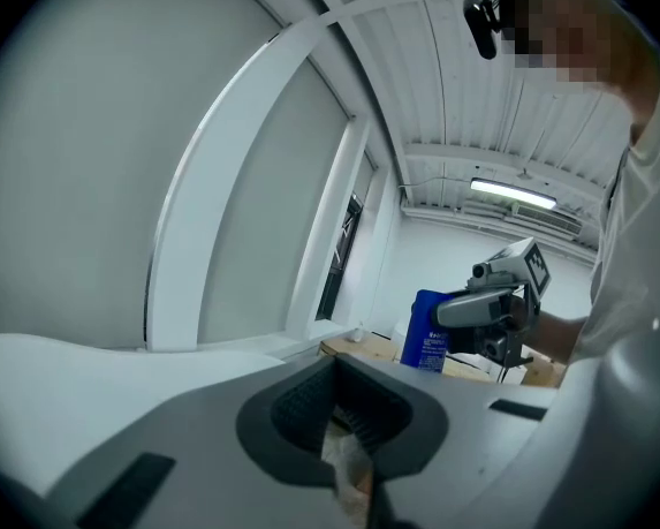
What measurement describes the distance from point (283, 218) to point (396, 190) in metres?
2.290

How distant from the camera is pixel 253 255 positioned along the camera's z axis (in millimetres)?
1026

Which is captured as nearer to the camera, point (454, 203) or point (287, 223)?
point (287, 223)

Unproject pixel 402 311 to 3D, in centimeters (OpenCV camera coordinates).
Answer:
(138.0, 90.2, 309.0)

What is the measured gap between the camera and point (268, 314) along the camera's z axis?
1.221 m

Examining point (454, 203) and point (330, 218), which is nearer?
point (330, 218)

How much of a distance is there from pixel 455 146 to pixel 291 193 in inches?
81.26

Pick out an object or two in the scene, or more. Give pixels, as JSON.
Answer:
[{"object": "bottle", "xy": [427, 332]}]

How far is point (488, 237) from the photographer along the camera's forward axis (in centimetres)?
260.4

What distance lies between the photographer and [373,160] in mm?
2127

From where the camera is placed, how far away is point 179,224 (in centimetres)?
52.4

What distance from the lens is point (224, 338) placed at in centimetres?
93.6

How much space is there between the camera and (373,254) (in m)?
2.251

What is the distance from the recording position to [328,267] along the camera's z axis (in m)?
1.396

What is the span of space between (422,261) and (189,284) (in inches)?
135.67

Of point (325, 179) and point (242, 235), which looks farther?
point (325, 179)

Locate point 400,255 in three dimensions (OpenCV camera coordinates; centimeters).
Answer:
(139.8, -18.7, 330.4)

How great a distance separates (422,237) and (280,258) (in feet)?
9.783
